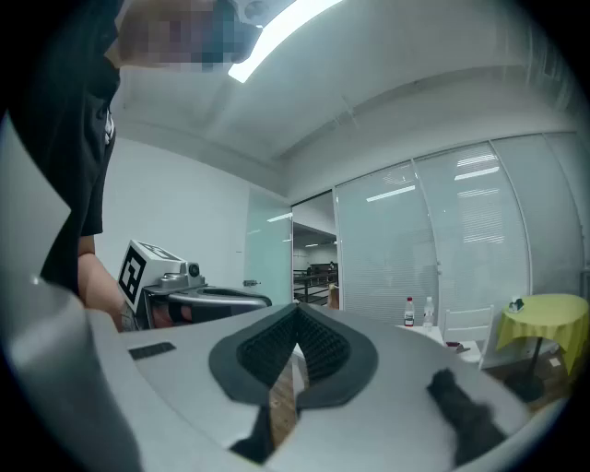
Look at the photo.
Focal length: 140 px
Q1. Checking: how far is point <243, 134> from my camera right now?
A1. 2.10 m from the camera.

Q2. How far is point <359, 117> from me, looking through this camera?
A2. Somewhere near 1.82 m.

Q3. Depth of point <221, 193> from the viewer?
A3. The depth is 1.68 m.

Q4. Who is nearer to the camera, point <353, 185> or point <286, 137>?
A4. That's point <353, 185>.

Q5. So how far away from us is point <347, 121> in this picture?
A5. Estimated at 1.97 m.

